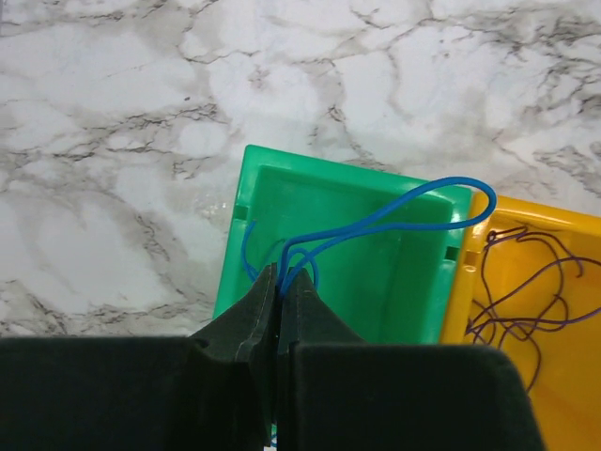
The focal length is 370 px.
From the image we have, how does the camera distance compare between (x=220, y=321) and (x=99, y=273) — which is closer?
(x=220, y=321)

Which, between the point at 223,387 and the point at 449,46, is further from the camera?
the point at 449,46

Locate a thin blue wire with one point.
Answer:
(406, 197)

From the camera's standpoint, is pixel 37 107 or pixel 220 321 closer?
pixel 220 321

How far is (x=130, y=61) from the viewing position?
0.265m

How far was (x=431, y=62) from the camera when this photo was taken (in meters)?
0.262

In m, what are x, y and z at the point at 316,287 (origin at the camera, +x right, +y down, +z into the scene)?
(0.010, 0.041, 0.263)

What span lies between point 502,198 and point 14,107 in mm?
334

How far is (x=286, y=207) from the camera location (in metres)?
0.264

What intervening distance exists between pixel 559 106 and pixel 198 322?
1.008 feet

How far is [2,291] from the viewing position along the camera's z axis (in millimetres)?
275

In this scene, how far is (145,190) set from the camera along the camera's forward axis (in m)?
0.270

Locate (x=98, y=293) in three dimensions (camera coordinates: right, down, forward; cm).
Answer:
(-15.4, 4.8, 27.4)

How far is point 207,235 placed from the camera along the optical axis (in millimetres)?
271

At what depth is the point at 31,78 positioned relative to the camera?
26.7 cm

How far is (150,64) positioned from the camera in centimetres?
26.5

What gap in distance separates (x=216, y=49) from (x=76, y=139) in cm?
12.3

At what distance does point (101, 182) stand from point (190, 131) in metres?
0.076

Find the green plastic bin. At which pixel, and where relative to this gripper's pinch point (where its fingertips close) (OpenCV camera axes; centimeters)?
(329, 166), offset (2.0, -5.1, 3.8)
